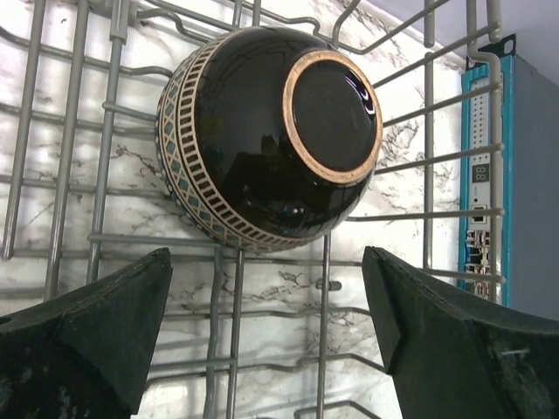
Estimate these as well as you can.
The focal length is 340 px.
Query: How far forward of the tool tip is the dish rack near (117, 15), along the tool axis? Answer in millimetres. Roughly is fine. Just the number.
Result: 88
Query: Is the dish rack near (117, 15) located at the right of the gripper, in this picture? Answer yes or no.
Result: No
